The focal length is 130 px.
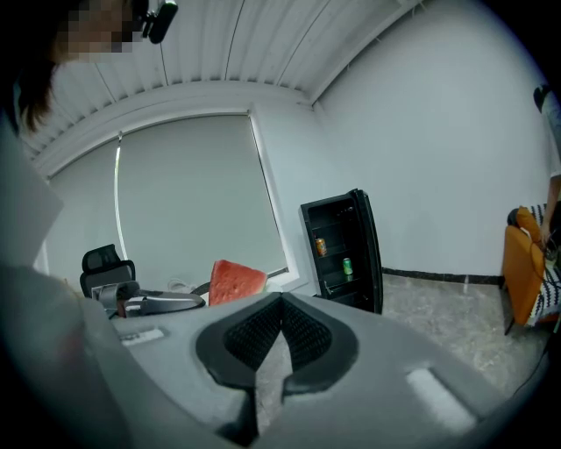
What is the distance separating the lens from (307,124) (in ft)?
5.137

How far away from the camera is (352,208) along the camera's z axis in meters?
0.802

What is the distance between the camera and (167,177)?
3.473 feet

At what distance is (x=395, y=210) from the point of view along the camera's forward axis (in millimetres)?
1170

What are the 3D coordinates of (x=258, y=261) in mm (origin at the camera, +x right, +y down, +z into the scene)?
(-244, 378, 1359)

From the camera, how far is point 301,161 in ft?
4.742

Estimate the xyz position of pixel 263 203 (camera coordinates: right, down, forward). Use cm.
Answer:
(-19.9, -25.4, 144.7)

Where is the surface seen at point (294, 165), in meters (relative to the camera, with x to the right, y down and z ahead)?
(0.142, -0.678, 1.402)

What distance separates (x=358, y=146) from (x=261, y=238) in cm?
159.4

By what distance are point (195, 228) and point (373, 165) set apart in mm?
2014

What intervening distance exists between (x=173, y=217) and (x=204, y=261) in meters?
0.533

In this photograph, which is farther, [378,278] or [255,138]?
[255,138]

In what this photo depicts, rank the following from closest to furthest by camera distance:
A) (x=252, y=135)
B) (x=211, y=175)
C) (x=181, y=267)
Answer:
(x=181, y=267) → (x=211, y=175) → (x=252, y=135)

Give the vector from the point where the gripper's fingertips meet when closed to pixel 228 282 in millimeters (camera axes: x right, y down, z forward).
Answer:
(-56, 15, 38)

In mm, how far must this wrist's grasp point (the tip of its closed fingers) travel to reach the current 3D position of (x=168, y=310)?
146

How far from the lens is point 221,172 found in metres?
1.288

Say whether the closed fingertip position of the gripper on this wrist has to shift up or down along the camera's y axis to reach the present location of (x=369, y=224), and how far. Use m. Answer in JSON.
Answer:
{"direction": "up", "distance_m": 0.059}

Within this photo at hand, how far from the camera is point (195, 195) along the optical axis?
1168 millimetres

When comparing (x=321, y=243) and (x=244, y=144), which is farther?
(x=244, y=144)

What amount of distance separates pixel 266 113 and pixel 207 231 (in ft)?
5.067

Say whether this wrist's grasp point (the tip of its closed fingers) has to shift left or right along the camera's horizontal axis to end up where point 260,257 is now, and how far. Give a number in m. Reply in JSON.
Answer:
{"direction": "left", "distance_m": 0.211}

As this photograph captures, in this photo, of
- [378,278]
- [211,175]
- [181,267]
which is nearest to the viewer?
[378,278]

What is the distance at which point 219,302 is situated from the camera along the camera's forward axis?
13.5cm

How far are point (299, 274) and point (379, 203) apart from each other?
4.020ft

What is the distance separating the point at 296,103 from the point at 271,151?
1107mm

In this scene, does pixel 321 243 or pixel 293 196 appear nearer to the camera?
pixel 321 243

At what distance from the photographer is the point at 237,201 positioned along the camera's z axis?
1.339 meters
